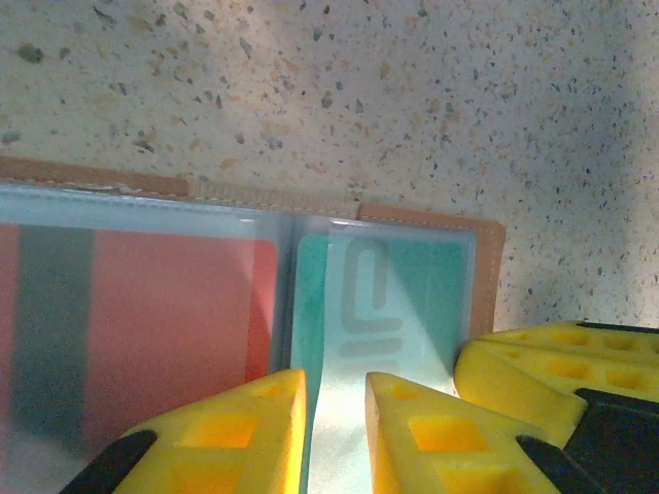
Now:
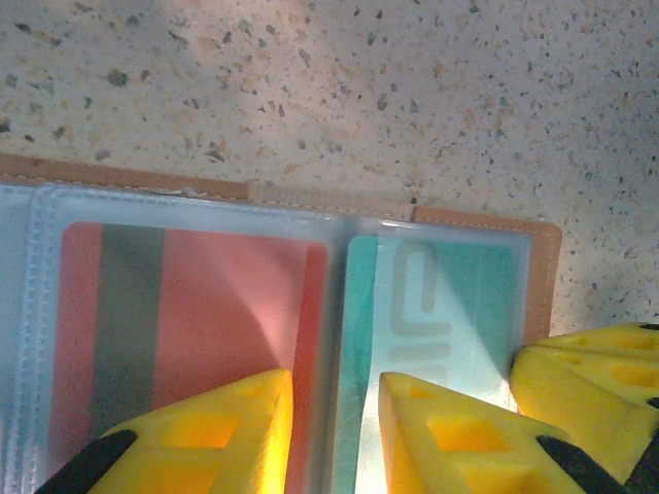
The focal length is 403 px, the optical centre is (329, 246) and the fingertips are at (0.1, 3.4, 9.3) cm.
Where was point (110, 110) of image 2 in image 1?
[21, 89]
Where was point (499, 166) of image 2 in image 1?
[443, 171]
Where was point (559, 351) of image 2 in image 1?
[501, 345]
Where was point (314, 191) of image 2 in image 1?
[257, 188]
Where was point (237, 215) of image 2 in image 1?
[177, 214]
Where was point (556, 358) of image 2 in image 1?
[498, 352]
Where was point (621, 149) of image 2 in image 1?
[559, 161]
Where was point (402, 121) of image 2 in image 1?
[346, 121]
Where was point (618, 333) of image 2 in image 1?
[556, 330]
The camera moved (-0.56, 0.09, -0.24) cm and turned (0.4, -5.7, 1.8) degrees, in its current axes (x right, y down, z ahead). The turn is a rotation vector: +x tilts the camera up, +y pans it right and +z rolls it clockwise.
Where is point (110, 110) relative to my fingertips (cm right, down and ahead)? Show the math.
Match in image 1: (21, 89)
Lens distortion: small
With the camera's turn undone = (21, 89) rotated by (-0.4, 5.7, -1.8) degrees = (77, 111)
Shift in x = 77 - 110 = -33 px
Pixels from centre = 77 - 329 = -252 px
Depth = (focal length × move right - pixels from centre × move ahead) / shift = (403 × (-0.56) - (-252) × (-0.24)) / (-33) = (-225.68 - 60.48) / (-33) = -286.16 / (-33) = 8.7 cm
Right of the camera = (x - centre x) × depth / focal length = (110 - 329) × 8.7 / 403 = -4.7 cm
Down from the camera = (y - centre y) × depth / focal length = (110 - 246) × 8.7 / 403 = -2.9 cm
Offset = (right, down, depth) - fingertips = (-4.7, -2.9, 8.7) - (0.1, 3.4, 9.3) = (-4.8, -6.3, -0.6) cm
If I closed now, would that point be between the fingertips? no
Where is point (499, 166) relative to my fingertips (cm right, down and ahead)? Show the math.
Match in image 1: (443, 171)
Lens distortion: small, but the shift is too small to rely on once the turn is undone
Depth ≈ 12.3 cm
Right of the camera = (x - centre x) × depth / focal length = (499 - 329) × 12.3 / 403 = 5.2 cm
Down from the camera = (y - centre y) × depth / focal length = (166 - 246) × 12.3 / 403 = -2.4 cm
Offset = (right, down, depth) - fingertips = (5.2, -2.4, 12.3) - (0.1, 3.4, 9.3) = (5.1, -5.8, 3.0) cm
If I closed now, would that point be between the fingertips? no
